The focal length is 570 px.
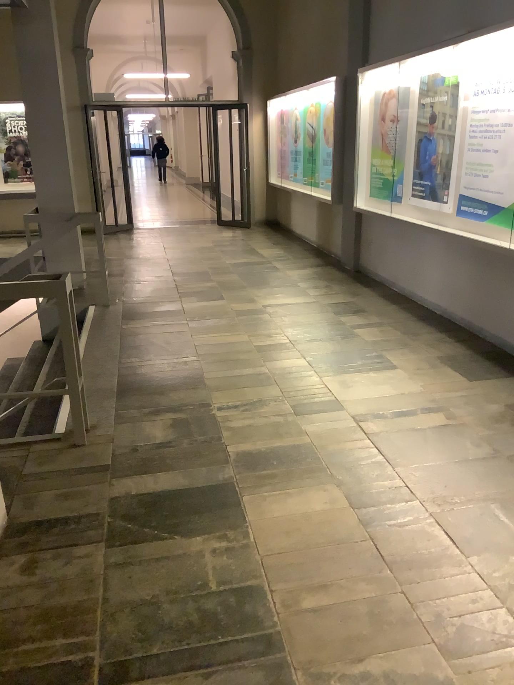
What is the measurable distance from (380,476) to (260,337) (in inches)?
82.8

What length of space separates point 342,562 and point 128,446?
134 centimetres

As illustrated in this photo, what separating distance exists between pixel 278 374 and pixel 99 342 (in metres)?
1.59

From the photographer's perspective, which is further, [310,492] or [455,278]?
[455,278]

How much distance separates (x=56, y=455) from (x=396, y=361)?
236 cm

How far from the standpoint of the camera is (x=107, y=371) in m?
3.99

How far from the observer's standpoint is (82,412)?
3334mm

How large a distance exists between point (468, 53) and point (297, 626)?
4.08m

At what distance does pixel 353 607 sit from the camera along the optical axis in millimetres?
1929

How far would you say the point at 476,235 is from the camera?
13.9 ft

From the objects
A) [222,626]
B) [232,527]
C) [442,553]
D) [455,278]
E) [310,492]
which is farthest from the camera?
[455,278]

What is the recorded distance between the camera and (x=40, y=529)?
2340 mm

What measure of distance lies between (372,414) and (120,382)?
167 centimetres

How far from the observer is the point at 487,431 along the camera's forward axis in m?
3.08

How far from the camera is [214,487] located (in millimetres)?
2633

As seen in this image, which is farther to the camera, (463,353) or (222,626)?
(463,353)

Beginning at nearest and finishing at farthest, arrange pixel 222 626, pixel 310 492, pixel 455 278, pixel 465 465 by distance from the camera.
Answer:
pixel 222 626 → pixel 310 492 → pixel 465 465 → pixel 455 278

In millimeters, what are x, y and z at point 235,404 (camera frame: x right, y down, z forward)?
(-124, 422, 3473)

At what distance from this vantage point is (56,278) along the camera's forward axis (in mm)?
2850

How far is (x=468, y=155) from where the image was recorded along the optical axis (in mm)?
4344

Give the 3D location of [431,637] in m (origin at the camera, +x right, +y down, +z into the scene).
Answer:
(0.56, 0.96, 1.81)

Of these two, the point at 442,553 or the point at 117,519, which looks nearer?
the point at 442,553

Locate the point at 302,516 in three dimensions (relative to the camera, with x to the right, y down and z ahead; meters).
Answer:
(0.20, 0.77, 2.40)
